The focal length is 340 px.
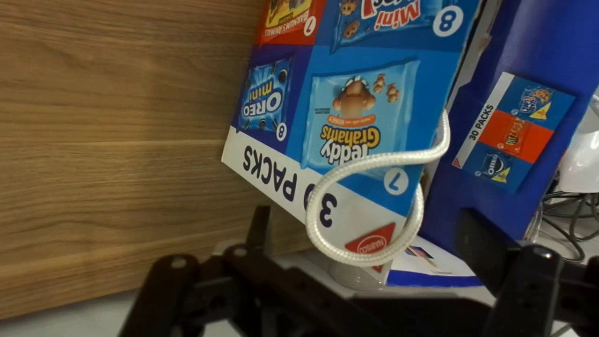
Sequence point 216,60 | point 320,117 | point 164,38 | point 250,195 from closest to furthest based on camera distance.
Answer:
point 320,117 → point 164,38 → point 216,60 → point 250,195

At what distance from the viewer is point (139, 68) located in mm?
295

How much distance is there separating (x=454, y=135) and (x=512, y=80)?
0.06 meters

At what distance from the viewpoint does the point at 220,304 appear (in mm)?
114

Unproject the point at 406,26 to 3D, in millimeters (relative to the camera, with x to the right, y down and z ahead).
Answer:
(56, -76, 182)

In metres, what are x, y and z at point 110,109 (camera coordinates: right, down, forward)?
(-0.163, -0.052, 0.294)

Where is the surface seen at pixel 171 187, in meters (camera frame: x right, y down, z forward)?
(-0.130, 0.018, 0.346)

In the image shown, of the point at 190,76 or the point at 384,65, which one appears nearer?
the point at 384,65

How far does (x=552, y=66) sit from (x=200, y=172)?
311 millimetres

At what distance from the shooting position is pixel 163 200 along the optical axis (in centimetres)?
34.6

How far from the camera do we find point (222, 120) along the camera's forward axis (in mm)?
349

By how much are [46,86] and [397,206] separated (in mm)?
275

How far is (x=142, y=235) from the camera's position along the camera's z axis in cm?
34.8

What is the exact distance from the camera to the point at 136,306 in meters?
0.09

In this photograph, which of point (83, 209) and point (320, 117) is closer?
point (320, 117)

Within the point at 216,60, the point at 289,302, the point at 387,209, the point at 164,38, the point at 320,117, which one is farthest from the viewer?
the point at 216,60

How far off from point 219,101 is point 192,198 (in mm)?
105

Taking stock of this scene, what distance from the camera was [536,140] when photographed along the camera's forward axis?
251 millimetres

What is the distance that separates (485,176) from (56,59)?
0.35 m

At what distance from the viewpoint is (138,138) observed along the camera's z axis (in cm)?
31.3

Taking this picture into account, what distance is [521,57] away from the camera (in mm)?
247

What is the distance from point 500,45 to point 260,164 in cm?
20.6

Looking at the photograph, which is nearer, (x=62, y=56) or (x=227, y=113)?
(x=62, y=56)
